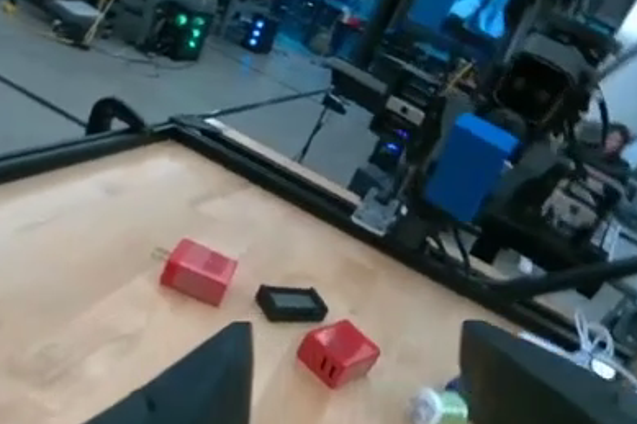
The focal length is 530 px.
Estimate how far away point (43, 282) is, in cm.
39.4
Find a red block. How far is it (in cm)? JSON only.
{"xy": [339, 354], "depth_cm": 43.1}
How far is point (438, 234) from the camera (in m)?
0.736
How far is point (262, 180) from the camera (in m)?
0.745
